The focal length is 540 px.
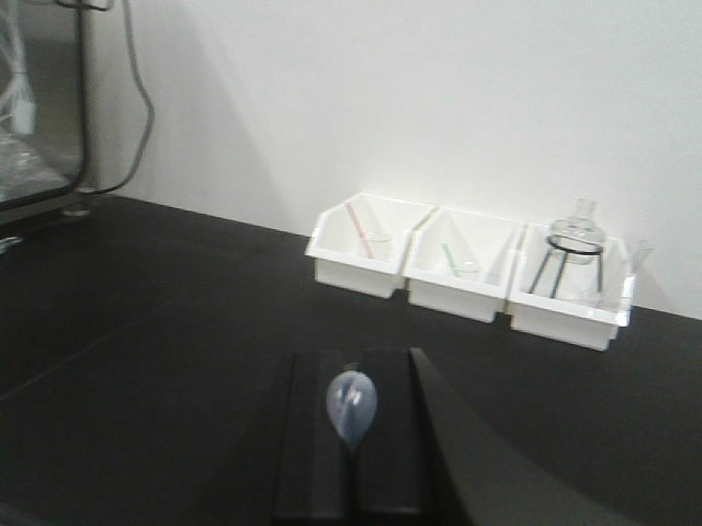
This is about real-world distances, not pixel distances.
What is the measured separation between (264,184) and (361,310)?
43.5cm

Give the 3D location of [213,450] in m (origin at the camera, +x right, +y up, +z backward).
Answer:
(-0.127, -0.192, -0.508)

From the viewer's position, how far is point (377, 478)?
0.083m

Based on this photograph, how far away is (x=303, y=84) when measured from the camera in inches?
40.78

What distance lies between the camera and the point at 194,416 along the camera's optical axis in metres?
0.551

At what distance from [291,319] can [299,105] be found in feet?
1.551

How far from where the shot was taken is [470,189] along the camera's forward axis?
980 millimetres

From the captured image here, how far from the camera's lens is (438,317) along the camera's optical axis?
81.8 cm

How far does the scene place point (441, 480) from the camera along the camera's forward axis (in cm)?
7.8

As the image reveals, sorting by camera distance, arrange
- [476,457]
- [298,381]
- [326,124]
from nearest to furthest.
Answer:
[476,457] → [298,381] → [326,124]

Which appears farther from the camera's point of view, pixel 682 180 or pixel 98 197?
pixel 98 197

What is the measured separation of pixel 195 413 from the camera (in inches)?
21.93

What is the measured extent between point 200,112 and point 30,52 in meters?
0.313

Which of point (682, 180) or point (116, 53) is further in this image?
point (116, 53)

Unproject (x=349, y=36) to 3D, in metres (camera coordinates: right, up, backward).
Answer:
(-0.001, 0.379, -0.978)

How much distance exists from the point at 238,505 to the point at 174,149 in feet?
3.915

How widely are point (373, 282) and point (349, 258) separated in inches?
2.21

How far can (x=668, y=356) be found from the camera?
76.8 cm

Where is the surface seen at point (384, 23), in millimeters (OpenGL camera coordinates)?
(60, 392, -951)

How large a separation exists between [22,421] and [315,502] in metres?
0.559

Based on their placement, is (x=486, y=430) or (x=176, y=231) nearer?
(x=486, y=430)

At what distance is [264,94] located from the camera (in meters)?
1.070

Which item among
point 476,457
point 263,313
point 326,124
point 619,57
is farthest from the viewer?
point 326,124
